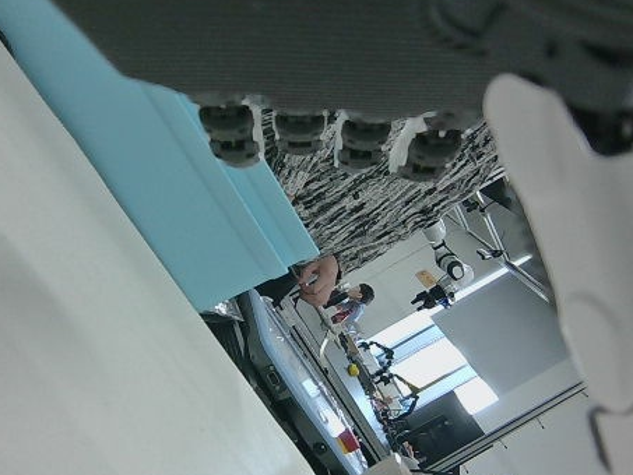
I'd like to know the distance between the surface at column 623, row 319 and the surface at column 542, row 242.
0.5 inches

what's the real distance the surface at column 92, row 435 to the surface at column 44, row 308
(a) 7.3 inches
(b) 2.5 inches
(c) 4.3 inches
(b) 2.5 inches

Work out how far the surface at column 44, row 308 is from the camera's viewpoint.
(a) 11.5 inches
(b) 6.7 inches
(a) 11.5 inches

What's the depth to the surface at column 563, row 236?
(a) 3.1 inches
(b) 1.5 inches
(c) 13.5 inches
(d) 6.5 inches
(a) 3.1 inches

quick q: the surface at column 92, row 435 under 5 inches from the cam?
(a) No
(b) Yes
(a) No

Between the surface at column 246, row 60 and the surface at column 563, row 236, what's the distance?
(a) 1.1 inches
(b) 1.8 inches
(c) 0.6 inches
(b) 1.8 inches

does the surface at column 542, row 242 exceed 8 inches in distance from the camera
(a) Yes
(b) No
(b) No

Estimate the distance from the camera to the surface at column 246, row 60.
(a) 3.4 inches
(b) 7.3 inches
(a) 3.4 inches

